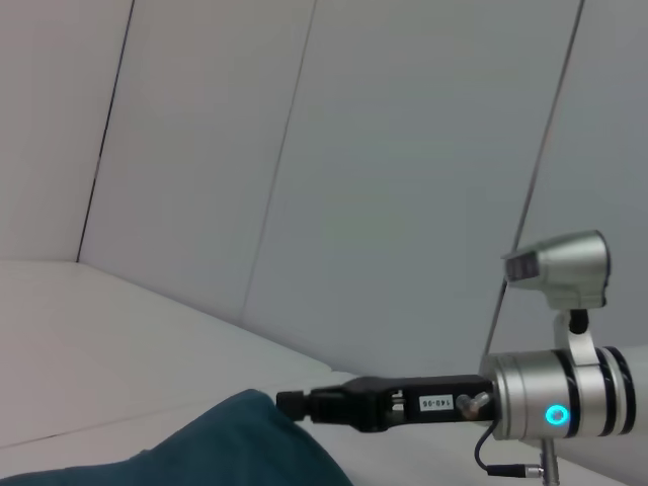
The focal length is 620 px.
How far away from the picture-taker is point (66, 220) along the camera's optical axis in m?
1.113

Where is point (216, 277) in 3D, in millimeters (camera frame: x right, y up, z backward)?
(-168, -50, -1011)

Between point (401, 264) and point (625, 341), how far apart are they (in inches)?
11.22

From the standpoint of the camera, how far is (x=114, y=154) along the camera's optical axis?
112.9 centimetres

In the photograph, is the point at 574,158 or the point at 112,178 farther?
the point at 112,178

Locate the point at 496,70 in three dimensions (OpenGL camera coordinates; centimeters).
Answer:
(22.6, 22.5, -79.1)

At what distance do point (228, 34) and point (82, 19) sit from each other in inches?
10.10

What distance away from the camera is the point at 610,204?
71.8 centimetres

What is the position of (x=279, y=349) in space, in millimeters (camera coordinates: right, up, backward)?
(-57, -151, -907)

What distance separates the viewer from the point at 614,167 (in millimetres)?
717

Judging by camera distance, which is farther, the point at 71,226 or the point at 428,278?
the point at 71,226

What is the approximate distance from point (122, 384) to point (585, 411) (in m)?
0.433

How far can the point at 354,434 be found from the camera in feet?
2.091

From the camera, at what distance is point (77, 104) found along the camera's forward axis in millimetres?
1080

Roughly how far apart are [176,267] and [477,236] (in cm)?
51.8

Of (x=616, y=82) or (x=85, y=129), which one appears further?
(x=85, y=129)

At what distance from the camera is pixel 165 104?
1079 mm

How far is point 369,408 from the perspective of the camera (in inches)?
17.66

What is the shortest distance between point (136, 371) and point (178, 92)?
22.14 inches

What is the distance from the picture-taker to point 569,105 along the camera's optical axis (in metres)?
0.744

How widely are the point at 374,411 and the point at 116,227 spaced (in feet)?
2.624
